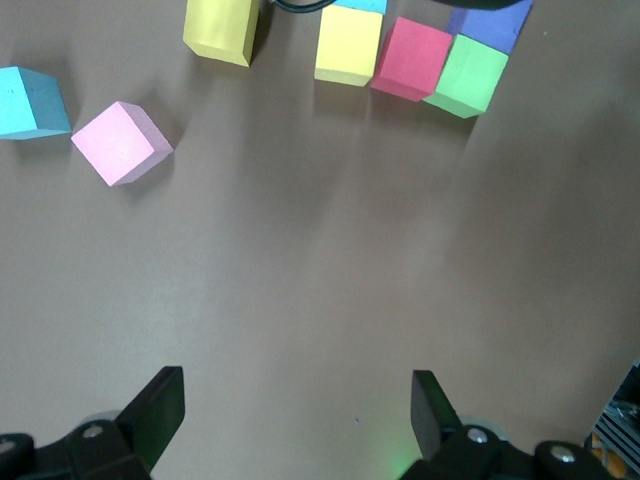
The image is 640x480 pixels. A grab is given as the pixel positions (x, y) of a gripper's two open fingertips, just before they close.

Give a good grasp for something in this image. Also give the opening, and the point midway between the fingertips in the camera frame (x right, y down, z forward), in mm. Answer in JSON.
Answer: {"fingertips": [[96, 114], [161, 170]], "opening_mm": 88, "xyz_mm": [-213, -111, 422]}

